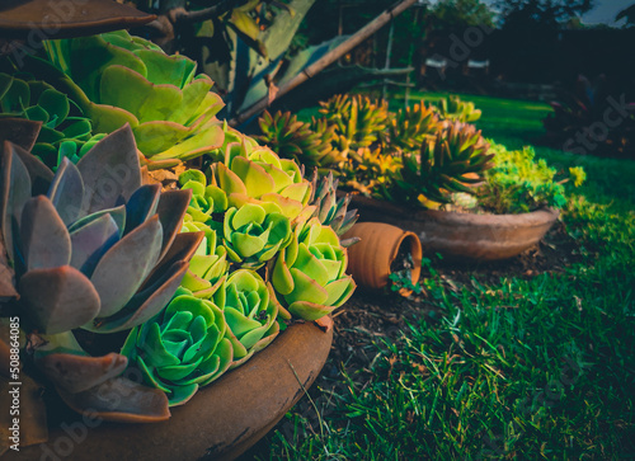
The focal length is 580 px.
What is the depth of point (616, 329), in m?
0.841
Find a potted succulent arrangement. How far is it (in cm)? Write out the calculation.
Pixel: (429, 174)
Edge pixels: (264, 116), (556, 217)
Size in the image = √((556 − 264)² + (217 − 116)²) = 309 px
Real size ≈ 54.3 cm
Depth = focal length × real size ÷ size in the image = 580 × 54.3 ÷ 309 = 101.9 cm
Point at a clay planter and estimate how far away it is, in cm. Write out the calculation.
Pixel: (462, 229)
Edge pixels: (351, 206), (541, 236)
Size in the image = √((541 − 351)² + (236 − 206)²) = 192 px
Real size ≈ 32.8 cm
Depth = focal length × real size ÷ size in the image = 580 × 32.8 ÷ 192 = 99.1 cm
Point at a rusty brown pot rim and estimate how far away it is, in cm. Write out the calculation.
Pixel: (457, 215)
Edge pixels: (351, 205), (556, 217)
Size in the image = √((556 − 351)² + (217 − 205)²) = 205 px
Real size ≈ 35.0 cm
Depth = focal length × real size ÷ size in the image = 580 × 35.0 ÷ 205 = 99.0 cm
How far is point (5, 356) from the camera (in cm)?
45.0
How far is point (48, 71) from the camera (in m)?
0.550
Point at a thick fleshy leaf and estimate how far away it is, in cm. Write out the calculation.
Pixel: (121, 401)
Edge pixels: (60, 395), (168, 405)
Size in the image = √((168 − 60)² + (405 − 395)²) = 108 px
Real size ≈ 9.1 cm
Depth = focal length × real size ÷ size in the image = 580 × 9.1 ÷ 108 = 48.9 cm
